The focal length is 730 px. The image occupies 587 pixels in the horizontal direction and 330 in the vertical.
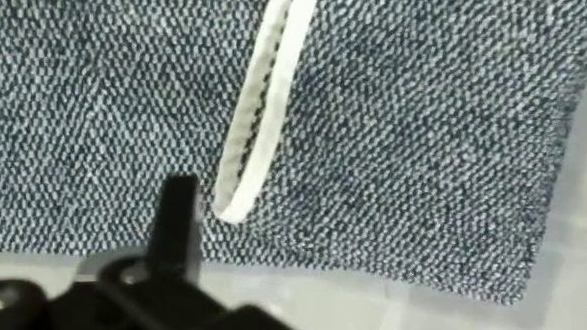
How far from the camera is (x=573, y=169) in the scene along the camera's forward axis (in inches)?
12.38

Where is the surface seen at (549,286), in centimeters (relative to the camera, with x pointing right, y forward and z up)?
(11.4, 33.6, -5.4)

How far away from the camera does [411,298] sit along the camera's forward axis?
1.087ft

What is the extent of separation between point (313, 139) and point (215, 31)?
5.2 centimetres

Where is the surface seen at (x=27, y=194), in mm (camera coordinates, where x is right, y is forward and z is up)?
(-103, 282, -11)

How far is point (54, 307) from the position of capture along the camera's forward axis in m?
0.114

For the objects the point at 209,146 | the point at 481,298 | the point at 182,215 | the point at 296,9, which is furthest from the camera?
the point at 481,298

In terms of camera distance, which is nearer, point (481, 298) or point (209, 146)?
point (209, 146)

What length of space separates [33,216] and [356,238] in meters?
0.126

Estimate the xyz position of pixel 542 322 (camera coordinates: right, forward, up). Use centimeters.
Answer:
(11.3, 34.3, -7.1)

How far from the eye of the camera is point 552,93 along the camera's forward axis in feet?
0.900

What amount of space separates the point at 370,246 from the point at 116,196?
100mm

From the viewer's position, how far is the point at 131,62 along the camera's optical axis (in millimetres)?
260

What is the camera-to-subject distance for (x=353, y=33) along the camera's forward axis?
9.94 inches

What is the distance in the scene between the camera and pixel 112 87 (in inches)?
10.40

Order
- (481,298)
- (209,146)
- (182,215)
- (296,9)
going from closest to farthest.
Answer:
(182,215)
(296,9)
(209,146)
(481,298)

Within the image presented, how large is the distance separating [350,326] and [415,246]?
0.213ft

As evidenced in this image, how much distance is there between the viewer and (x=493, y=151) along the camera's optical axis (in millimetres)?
276

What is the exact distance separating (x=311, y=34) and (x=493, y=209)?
0.328 ft

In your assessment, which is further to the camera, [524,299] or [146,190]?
[524,299]

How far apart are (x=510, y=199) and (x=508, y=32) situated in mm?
64

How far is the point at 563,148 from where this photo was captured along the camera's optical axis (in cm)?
28.8

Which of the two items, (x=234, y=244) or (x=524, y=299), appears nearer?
(x=234, y=244)
